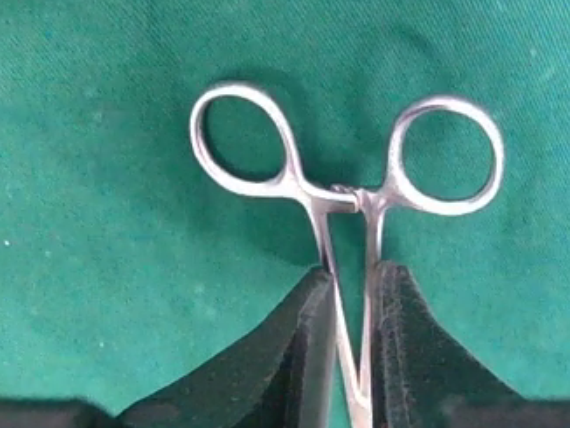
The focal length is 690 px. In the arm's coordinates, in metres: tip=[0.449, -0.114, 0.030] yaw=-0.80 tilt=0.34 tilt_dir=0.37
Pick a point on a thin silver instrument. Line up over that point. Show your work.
Thin silver instrument: at (320, 201)
Going straight down, the gripper lands at: (350, 257)
Offset right in the picture ≈ -0.006 m
Offset up in the picture ≈ 0.017 m
Picture right, in the arm's axes = (cos(yaw), sin(yaw)) = (cos(-0.80), sin(-0.80)) = (0.697, -0.717)
Picture up, in the arm's axes = (-sin(yaw), cos(yaw)) = (0.717, 0.697)
Move = offset right × picture right + offset up × picture up = -0.006 × (0.697, -0.717) + 0.017 × (0.717, 0.697) = (0.008, 0.016) m
Target = tip + move = (0.449, -0.114) + (0.008, 0.016) = (0.457, -0.098) m
Distance to move = √(0.008² + 0.016²) = 0.018 m
Already lined up (within 0.02 m)? 0.018 < 0.02, so yes
